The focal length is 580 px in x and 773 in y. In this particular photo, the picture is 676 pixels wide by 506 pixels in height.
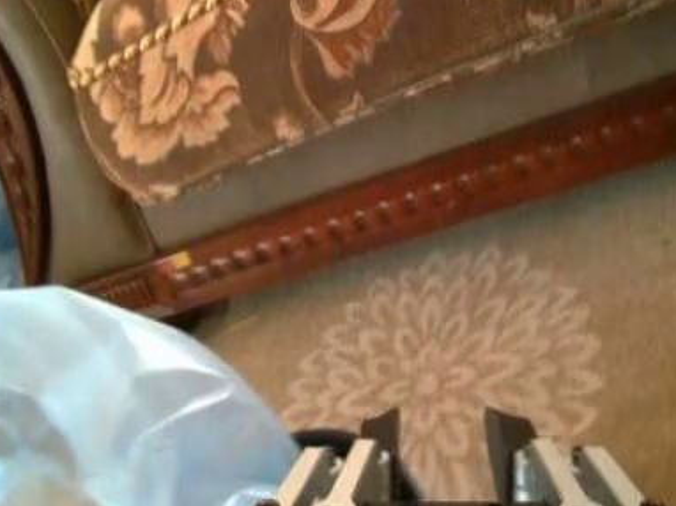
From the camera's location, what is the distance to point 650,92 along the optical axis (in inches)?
27.54

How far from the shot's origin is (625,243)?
0.767 meters

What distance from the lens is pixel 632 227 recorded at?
0.780 metres

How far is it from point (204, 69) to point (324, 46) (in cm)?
15.1

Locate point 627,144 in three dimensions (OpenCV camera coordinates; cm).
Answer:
(38.4, -10.9, 72.2)

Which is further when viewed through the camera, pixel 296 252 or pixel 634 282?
pixel 296 252

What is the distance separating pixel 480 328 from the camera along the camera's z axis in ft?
2.597

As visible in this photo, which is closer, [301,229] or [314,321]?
[301,229]

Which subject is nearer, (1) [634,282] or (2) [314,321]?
(1) [634,282]

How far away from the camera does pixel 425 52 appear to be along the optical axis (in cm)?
64.5

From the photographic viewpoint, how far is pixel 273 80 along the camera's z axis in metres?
0.697

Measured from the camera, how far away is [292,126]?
71.9 centimetres

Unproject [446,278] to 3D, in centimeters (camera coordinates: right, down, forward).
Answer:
(17.2, 3.0, 88.8)

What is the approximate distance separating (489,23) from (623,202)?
1.175ft

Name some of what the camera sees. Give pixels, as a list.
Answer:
- bag [30, 466]

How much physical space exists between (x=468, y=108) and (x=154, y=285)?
541 millimetres

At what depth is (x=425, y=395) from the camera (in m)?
0.757

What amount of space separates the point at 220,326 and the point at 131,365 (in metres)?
0.726
